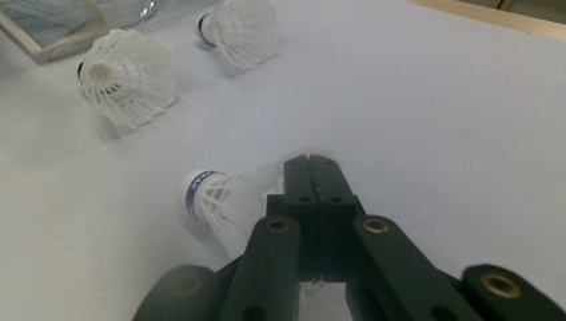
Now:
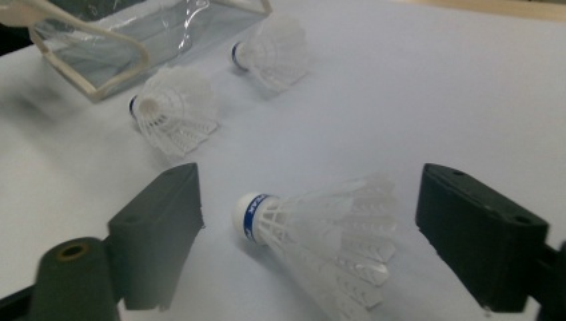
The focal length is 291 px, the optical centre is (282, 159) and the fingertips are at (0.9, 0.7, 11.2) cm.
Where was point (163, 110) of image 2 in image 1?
[117, 78]
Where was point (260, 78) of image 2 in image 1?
[226, 54]
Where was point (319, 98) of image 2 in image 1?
[285, 80]
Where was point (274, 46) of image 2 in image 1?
[243, 22]
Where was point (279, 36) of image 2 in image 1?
[249, 12]
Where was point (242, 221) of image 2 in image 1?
[184, 197]
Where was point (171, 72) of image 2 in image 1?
[126, 36]
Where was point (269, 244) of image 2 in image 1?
[209, 221]
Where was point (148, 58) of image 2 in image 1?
[106, 21]
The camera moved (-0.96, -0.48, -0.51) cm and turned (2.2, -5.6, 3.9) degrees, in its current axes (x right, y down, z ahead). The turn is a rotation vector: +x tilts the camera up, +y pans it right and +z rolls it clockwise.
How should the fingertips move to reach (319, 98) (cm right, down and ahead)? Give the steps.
Same point in image 1: (285, 80)
Lens distortion: small
With the camera's turn undone = (285, 80) rotated by (-2.2, 5.6, -3.9) degrees = (308, 91)
Disparity in x = 308 − 319 = -11 px
Pixels from centre = 308 − 282 = 26 px
Depth = (focal length × move right − pixels from centre × move ahead) ÷ disparity = (291 × (-0.96) − 26 × (-0.51)) ÷ (-11) = (-279.36 − (-13.26)) ÷ (-11) = -266.1 ÷ (-11) = 24.2 cm
Right of the camera = (x − centre x) × depth ÷ focal length = (319 − 282) × 24.2 ÷ 291 = 3.1 cm
Down from the camera = (y − centre y) × depth ÷ focal length = (98 − 159) × 24.2 ÷ 291 = -5.1 cm
Offset = (right, down, depth) − fingertips = (3.1, -5.1, 24.2) − (0.9, 0.7, 11.2) = (2.2, -5.8, 13.0) cm
Between the fingers? no
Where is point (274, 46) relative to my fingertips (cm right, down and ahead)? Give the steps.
Same point in image 1: (243, 22)
Lens distortion: small
With the camera's turn undone = (243, 22) rotated by (-2.2, 5.6, -3.9) degrees = (263, 39)
Disparity in x = 263 − 274 = -11 px
Pixels from centre = 263 − 282 = -19 px
Depth = (focal length × move right − pixels from centre × move ahead) ÷ disparity = (291 × (-0.96) − (-19) × (-0.51)) ÷ (-11) = (-279.36 − 9.69) ÷ (-11) = -289.05 ÷ (-11) = 26.3 cm
Right of the camera = (x − centre x) × depth ÷ focal length = (274 − 282) × 26.3 ÷ 291 = -0.7 cm
Down from the camera = (y − centre y) × depth ÷ focal length = (46 − 159) × 26.3 ÷ 291 = -10.2 cm
Offset = (right, down, depth) − fingertips = (-0.7, -10.2, 26.3) − (0.9, 0.7, 11.2) = (-1.6, -10.9, 15.1) cm
Between the fingers? no
